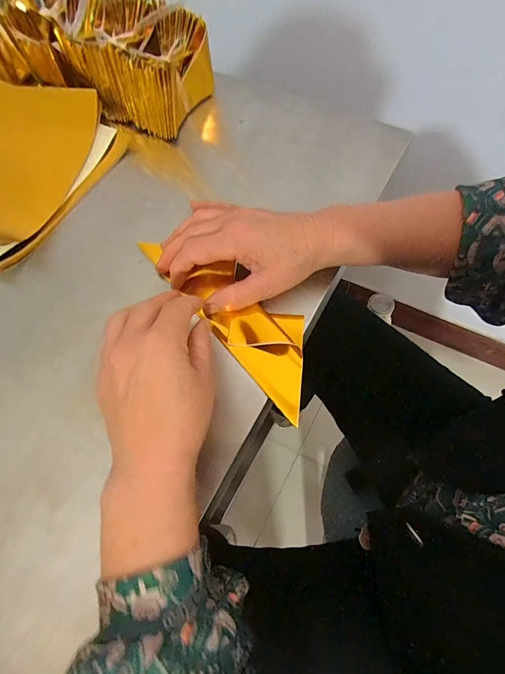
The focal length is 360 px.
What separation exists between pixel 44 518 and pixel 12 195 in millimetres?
335

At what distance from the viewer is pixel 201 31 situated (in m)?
0.430

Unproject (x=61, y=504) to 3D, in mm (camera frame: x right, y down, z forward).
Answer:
(-146, 130, 274)

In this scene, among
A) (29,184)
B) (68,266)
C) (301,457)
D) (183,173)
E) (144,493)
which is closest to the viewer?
(144,493)

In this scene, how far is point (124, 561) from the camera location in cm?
18.2

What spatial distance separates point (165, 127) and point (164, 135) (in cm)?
1.1

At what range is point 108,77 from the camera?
0.424m

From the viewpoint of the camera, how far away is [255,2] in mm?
681

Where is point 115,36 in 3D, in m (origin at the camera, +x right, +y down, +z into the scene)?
(-0.152, -0.335, 0.455)

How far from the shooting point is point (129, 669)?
151mm

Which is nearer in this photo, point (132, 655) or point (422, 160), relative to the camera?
point (132, 655)

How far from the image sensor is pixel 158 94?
0.405m

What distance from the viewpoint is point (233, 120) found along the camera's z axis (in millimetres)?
463

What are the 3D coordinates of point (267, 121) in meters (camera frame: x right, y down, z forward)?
(0.019, -0.250, 0.450)

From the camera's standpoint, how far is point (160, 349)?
232 mm

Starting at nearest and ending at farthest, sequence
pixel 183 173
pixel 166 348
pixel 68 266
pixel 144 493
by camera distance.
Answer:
pixel 144 493 < pixel 166 348 < pixel 68 266 < pixel 183 173

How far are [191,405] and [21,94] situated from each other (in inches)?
17.05

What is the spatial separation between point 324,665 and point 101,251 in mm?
480

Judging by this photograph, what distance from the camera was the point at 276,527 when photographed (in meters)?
0.912

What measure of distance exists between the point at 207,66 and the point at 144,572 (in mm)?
514

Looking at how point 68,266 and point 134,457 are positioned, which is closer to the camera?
point 134,457

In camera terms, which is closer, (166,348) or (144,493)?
(144,493)

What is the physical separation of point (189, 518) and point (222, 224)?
23.6 centimetres
